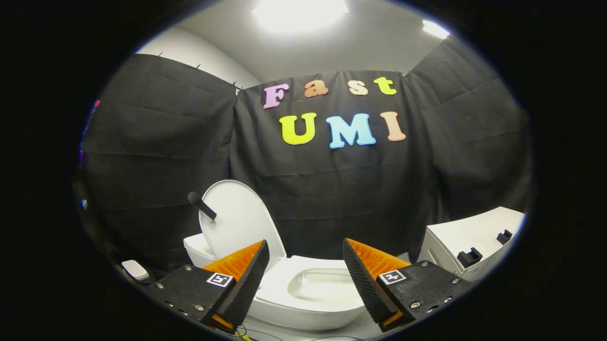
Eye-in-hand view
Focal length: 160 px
Input: The short black handle at (x=201, y=205): more than 20 centimetres from the lens or not? Yes or no?
Output: Yes
Input: If I'm looking through this camera, how far away is the tank at (x=198, y=251)? Tell me briefly.
Output: Depth: 34.5 centimetres.
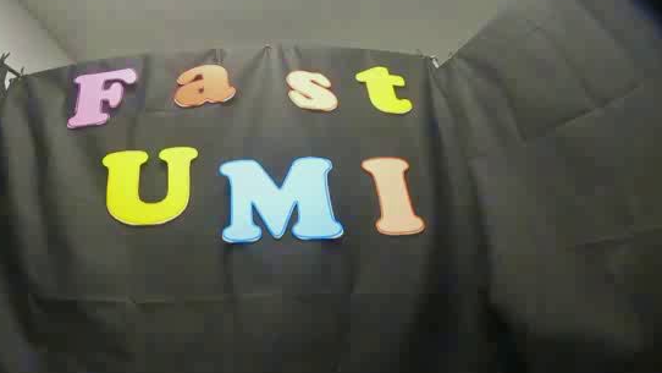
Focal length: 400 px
Input: Pixel (x=282, y=247): more than 66 centimetres from the lens or not? Yes or no?
Output: Yes
Input: If I'm looking through this camera, how far away is pixel (x=203, y=198)? Tell me briefly.
Output: Depth: 120.4 centimetres.
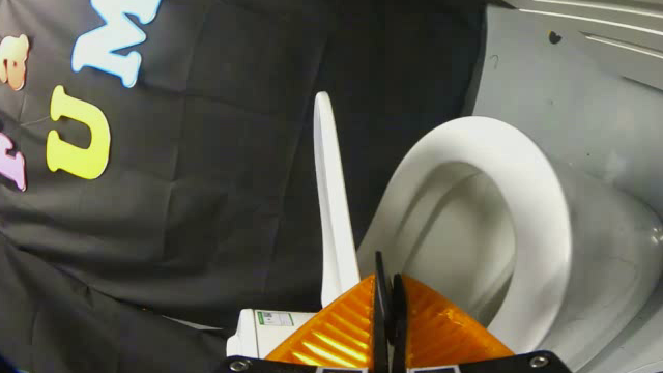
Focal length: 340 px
Input: The label at (x=264, y=318): more than 33 centimetres from the lens or not? Yes or no?
Output: Yes
Input: If I'm looking through this camera, how far away is the smooth pale grey floor at (x=655, y=143)? Tell me briefly.
Output: Depth: 43.2 centimetres.
